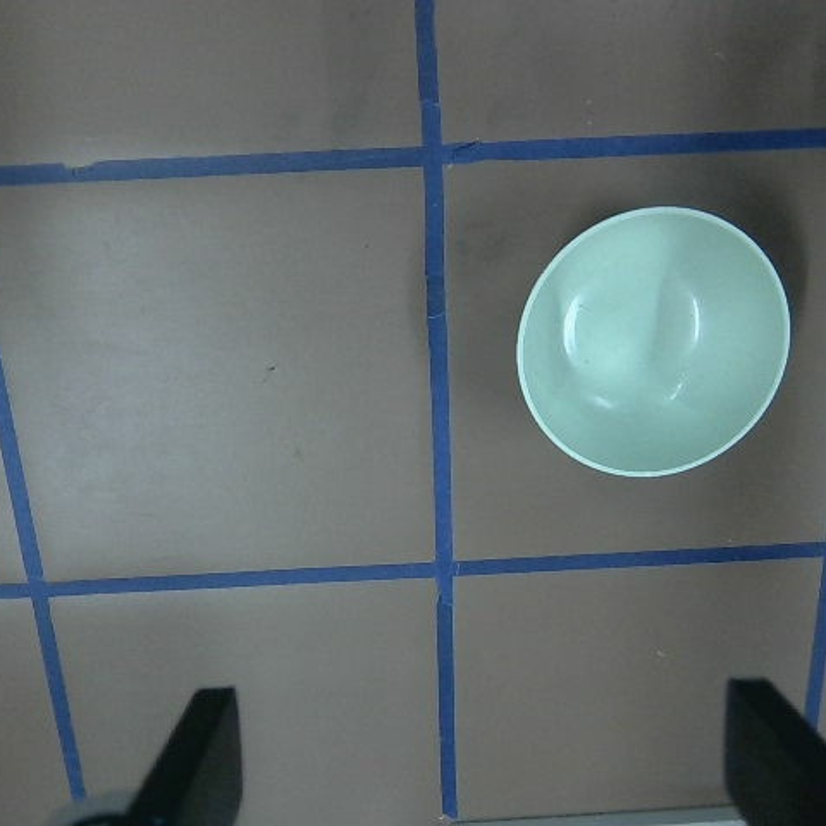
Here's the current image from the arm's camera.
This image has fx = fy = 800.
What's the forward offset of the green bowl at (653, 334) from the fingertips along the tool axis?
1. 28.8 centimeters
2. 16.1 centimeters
1

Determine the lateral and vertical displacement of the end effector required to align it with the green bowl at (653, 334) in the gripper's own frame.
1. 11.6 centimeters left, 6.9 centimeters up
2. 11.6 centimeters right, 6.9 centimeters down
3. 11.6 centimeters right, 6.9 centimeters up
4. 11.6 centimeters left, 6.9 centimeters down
3

